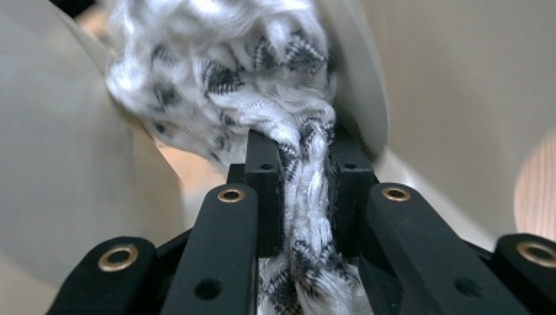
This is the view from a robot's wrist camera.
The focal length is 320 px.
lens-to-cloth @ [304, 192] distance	3.4 inches
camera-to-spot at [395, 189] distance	3.0 inches
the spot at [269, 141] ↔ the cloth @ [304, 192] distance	0.7 inches
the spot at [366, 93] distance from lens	4.0 inches
